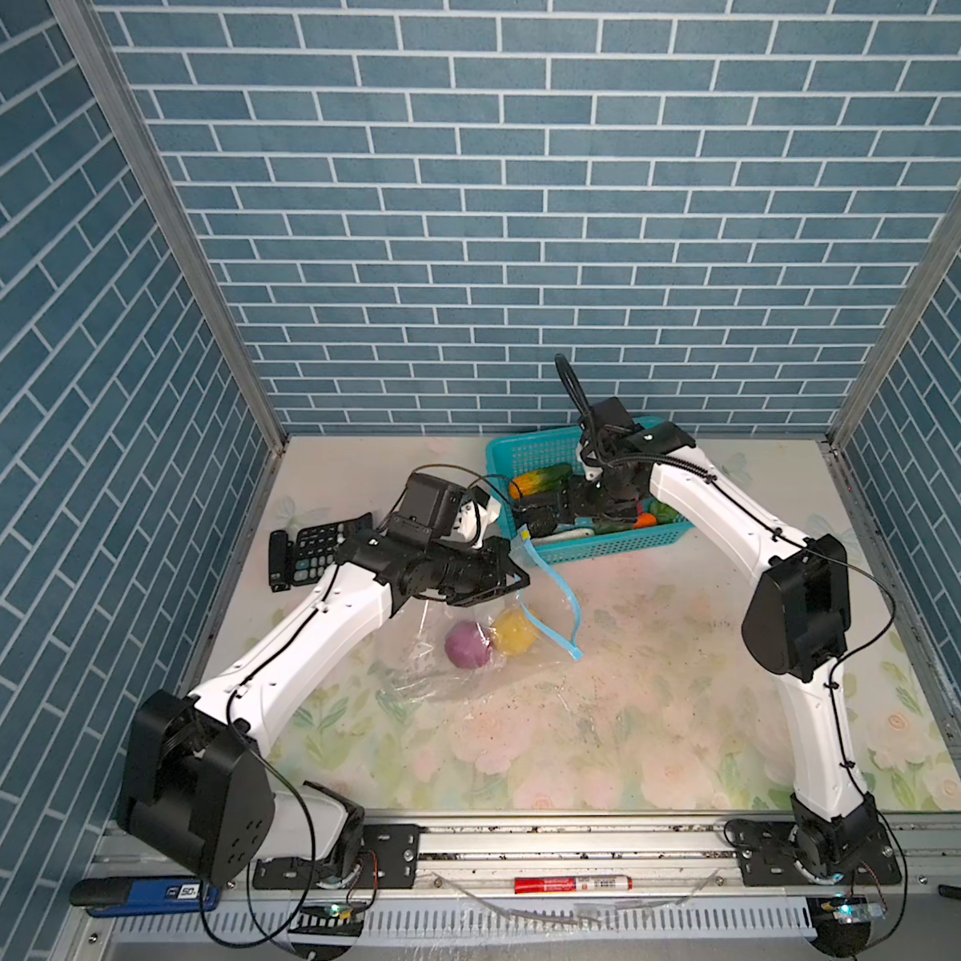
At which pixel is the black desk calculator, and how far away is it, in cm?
(311, 542), 104.8 cm
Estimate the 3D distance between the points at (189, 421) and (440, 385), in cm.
44.2
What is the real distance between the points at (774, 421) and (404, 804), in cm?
99.9
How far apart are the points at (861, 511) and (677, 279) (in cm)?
60.4
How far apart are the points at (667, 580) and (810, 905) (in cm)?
48.5
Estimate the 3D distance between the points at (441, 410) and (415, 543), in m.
0.63
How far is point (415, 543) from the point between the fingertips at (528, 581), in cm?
21.2
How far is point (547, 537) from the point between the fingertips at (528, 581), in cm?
22.8
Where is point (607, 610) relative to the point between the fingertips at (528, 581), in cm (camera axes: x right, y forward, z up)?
12.8, 18.5, -7.8
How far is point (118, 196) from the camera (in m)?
0.81
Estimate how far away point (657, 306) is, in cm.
103.3
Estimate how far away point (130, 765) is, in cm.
42.5
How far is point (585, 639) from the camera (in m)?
0.95
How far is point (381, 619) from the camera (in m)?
0.56
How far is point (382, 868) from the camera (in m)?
0.74
